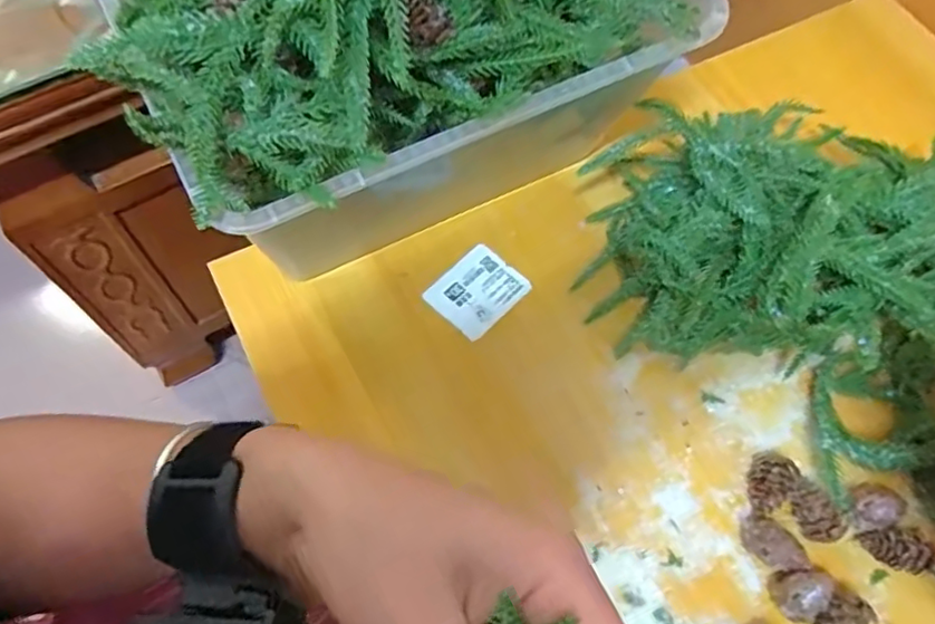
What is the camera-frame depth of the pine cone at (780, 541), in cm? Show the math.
Edge pixels: (741, 517), (807, 569)
Real span across the view ≈ 4.6 cm
Span in pixels = √((807 - 741)² + (569 - 517)²) = 84 px
Focal length ≈ 660 px
Distance from the camera = focal length × real span / span in pixels = 660 × 4.6 / 84 = 36.1 cm
